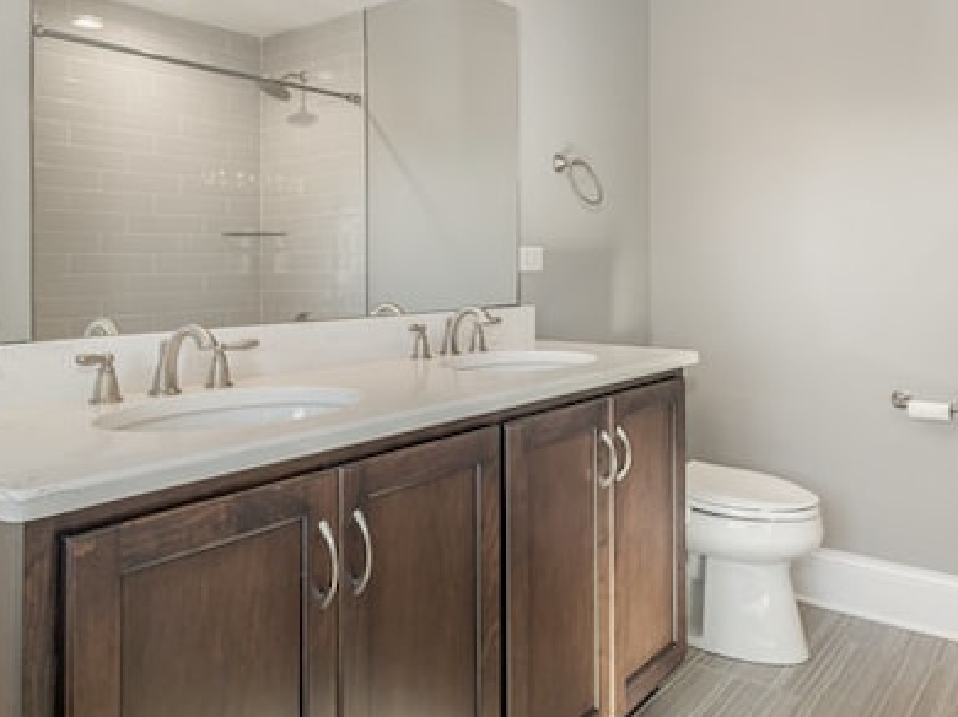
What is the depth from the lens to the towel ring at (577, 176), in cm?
273.2
